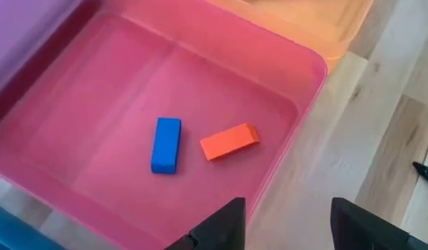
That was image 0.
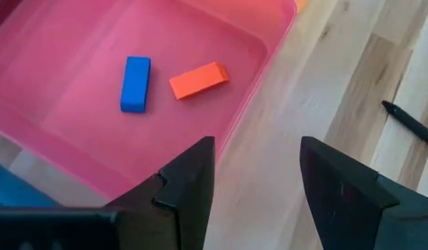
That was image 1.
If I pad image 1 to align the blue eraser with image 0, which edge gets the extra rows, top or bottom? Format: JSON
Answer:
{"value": "top"}
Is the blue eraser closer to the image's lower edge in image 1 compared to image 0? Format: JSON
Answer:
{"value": "no"}
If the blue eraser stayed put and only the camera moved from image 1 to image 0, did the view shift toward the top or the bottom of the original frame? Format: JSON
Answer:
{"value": "the top"}
